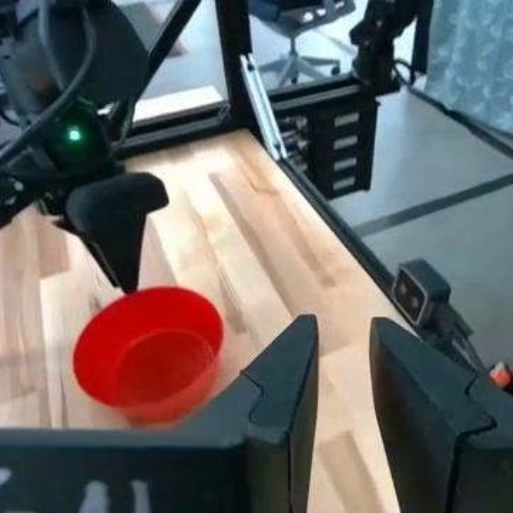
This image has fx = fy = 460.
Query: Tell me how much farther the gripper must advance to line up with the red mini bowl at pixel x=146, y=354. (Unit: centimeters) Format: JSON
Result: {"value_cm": 26.9}
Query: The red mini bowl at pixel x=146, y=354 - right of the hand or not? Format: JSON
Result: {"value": false}
